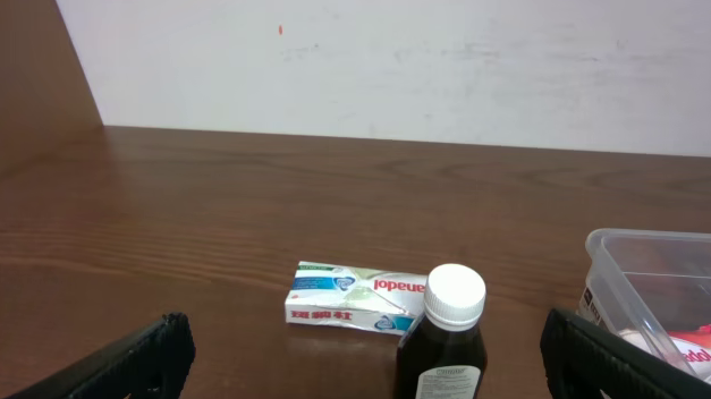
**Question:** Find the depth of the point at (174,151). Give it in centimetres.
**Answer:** 58.4

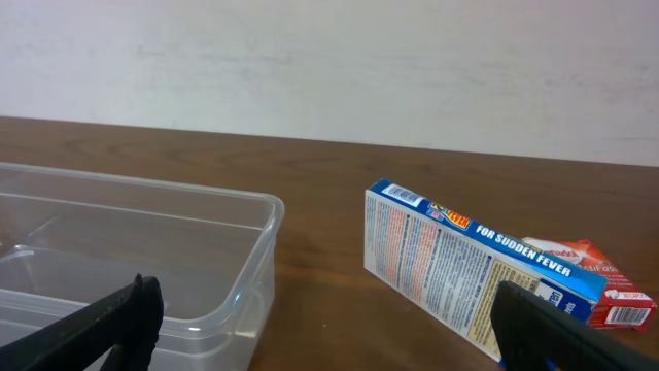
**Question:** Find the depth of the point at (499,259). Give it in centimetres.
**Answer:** 22.0

